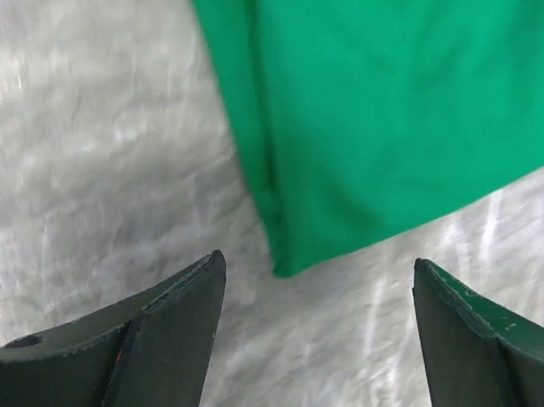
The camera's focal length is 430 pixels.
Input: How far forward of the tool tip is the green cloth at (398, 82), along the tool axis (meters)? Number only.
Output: 0.099
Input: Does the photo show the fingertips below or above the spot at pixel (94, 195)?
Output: Below.
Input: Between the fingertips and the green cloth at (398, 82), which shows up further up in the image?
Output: The green cloth at (398, 82).
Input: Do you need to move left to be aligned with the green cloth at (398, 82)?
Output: No.
